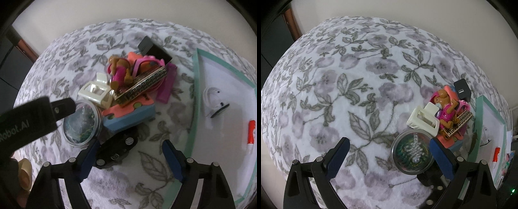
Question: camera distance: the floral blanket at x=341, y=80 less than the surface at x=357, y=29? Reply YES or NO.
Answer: YES

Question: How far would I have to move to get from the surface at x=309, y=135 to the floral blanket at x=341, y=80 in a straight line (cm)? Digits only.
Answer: 13.5

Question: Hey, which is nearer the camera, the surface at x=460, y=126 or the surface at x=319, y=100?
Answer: surface at x=460, y=126

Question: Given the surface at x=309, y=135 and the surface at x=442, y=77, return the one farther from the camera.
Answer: surface at x=442, y=77

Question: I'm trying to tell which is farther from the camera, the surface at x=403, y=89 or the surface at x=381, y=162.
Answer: surface at x=403, y=89

